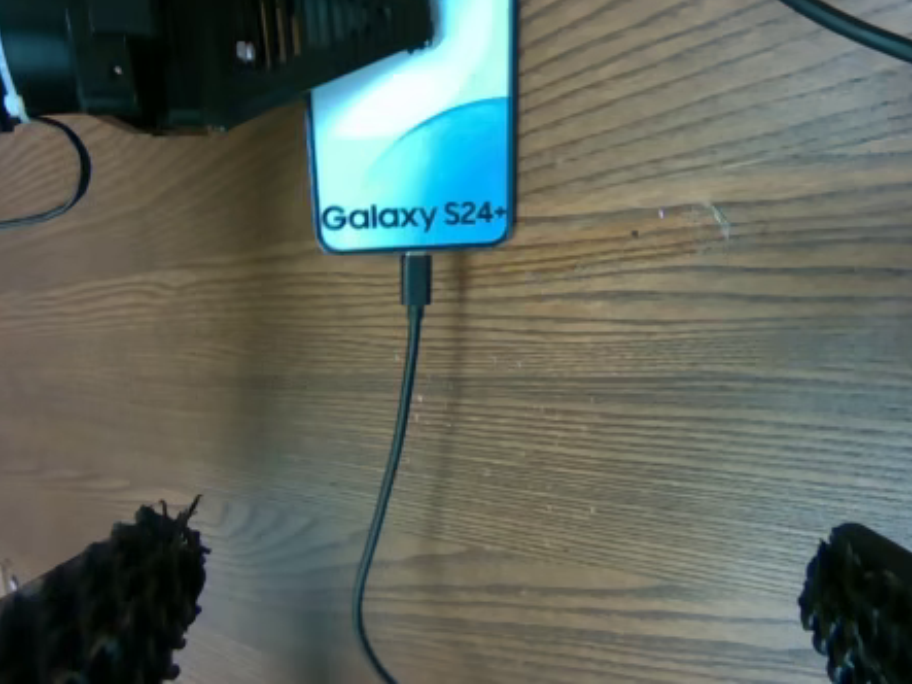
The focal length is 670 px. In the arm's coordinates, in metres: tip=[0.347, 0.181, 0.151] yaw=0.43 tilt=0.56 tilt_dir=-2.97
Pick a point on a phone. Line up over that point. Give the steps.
Phone: at (412, 120)
Going straight down, the gripper lands at: (767, 297)
Error right in the picture ~ -0.132 m
Error up in the picture ~ 0.056 m
Picture right, in the arm's axes = (cos(yaw), sin(yaw)) = (cos(0.43), sin(0.43)) = (0.909, 0.417)
Picture up, in the arm's axes = (-sin(yaw), cos(yaw)) = (-0.417, 0.909)
Move = error right * picture right + error up * picture up = -0.132 * (0.909, 0.417) + 0.056 * (-0.417, 0.909) = (-0.143, -0.004) m
Goal = tip + move = (0.347, 0.181) + (-0.143, -0.004) = (0.204, 0.177) m
Length of the move = sqrt((-0.143)**2 + (-0.004)**2) = 0.143 m
Lined up before the move (within 0.02 m)? 0.143 >= 0.02, so no
